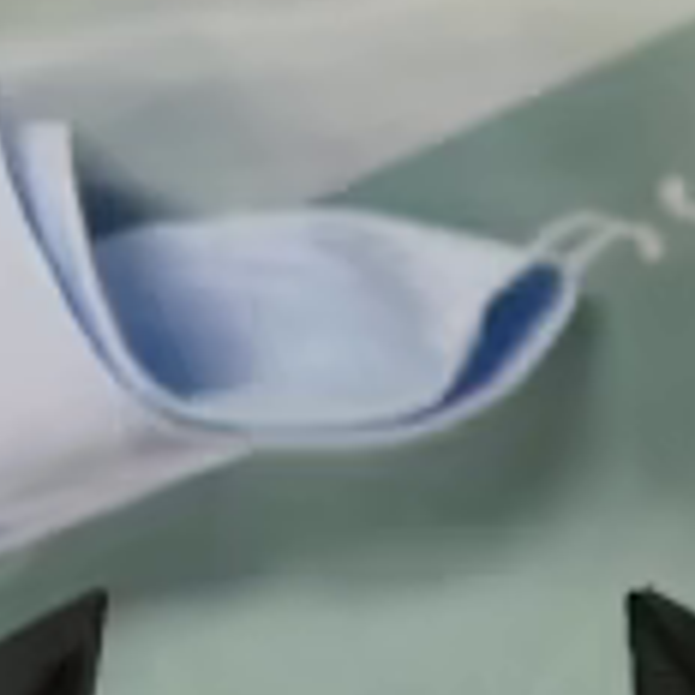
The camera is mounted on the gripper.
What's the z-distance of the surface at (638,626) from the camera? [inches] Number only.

7.4

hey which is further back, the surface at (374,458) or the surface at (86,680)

surface at (374,458)

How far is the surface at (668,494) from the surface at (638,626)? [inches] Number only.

0.7

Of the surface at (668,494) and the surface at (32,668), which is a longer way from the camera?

surface at (668,494)

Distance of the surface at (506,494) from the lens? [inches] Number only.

8.0

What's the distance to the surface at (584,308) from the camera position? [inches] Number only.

7.2

